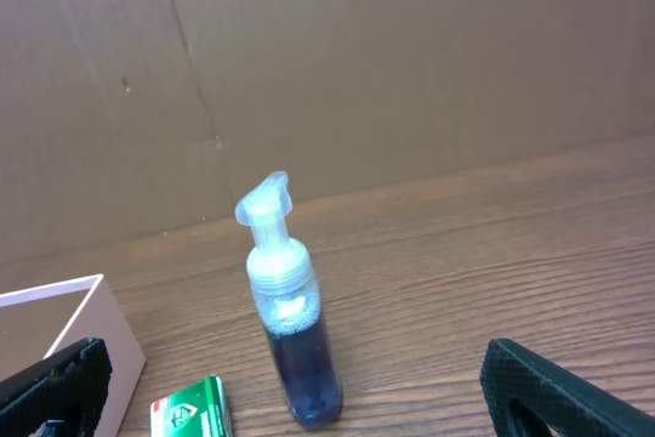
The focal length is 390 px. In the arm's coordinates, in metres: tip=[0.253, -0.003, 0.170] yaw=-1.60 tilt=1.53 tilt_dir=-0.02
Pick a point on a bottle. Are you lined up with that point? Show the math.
Bottle: at (282, 273)
Going straight down, the gripper lands: below the image
Error right in the image ≈ -0.019 m
Error up in the image ≈ 0.128 m
Image right, in the arm's axes = (cos(yaw), sin(yaw)) = (cos(-1.60), sin(-1.60)) = (-0.029, -1.000)
Image up, in the arm's axes = (-sin(yaw), cos(yaw)) = (1.000, -0.029)
Move = error right × image right + error up × image up = -0.019 × (-0.029, -1.000) + 0.128 × (1.000, -0.029) = (0.129, 0.015) m
Goal = tip + move = (0.253, -0.003) + (0.129, 0.015) = (0.382, 0.012) m
Distance to move = √(0.129² + 0.015²) = 0.130 m
Lined up (within 0.02 m)? 0.130 ≥ 0.02, so no
